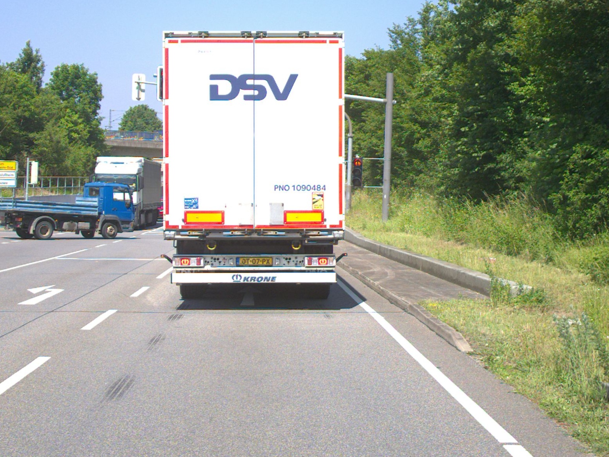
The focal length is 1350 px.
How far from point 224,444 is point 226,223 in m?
10.4

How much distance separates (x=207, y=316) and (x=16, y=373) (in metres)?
6.81

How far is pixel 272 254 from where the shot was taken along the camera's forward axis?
2073cm

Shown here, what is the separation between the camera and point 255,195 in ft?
62.5

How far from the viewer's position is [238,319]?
58.2 feet

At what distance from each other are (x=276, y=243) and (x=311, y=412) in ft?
41.1

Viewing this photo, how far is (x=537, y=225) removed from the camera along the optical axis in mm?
28409

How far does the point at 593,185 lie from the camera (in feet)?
93.6

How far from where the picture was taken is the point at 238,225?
18.7 meters

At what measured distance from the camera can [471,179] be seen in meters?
38.8

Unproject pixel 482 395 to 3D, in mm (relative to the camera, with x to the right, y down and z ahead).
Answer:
(1406, 1310, 10680)

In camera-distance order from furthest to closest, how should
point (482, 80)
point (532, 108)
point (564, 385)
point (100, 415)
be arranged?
point (482, 80)
point (532, 108)
point (564, 385)
point (100, 415)

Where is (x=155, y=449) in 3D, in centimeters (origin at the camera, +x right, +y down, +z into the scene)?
(-92, 136, 833)

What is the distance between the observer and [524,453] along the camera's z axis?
27.2 ft

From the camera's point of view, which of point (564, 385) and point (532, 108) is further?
point (532, 108)

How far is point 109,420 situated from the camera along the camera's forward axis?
9.38m

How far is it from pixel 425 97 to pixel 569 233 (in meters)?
31.8

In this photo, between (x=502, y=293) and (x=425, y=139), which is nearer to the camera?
(x=502, y=293)

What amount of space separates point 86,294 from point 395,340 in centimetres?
852

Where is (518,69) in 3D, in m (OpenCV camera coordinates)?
(5.49, -4.04, 34.74)

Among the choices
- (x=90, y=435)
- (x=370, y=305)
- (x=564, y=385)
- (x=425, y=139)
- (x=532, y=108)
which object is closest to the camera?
(x=90, y=435)

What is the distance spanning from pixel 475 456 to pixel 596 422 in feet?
4.83

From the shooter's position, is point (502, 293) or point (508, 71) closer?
point (502, 293)
